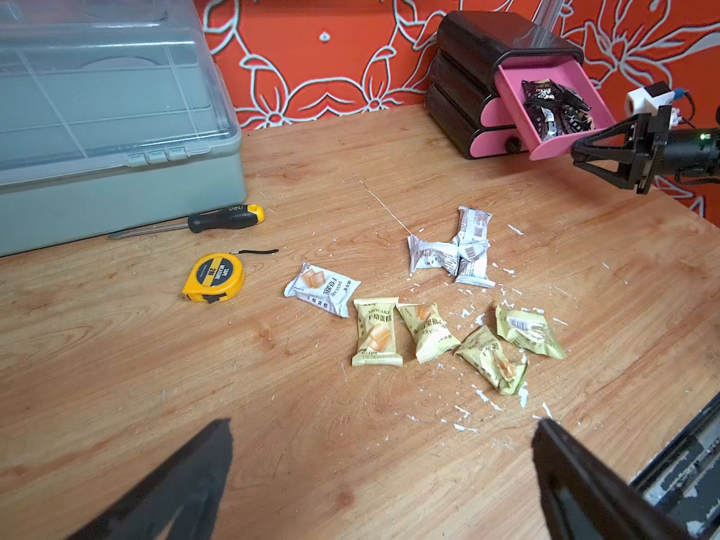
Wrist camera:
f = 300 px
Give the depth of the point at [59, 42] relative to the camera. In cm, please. Maybe 28.0 cm.
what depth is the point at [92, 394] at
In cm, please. 30.8 cm from the camera.
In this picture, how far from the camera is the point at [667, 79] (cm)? Roughly 56.5 cm from the viewpoint.
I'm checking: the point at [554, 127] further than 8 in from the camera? Yes.
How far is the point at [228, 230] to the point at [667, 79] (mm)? Just about 876 mm.
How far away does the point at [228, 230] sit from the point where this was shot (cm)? Roughly 44.0 cm from the viewpoint.
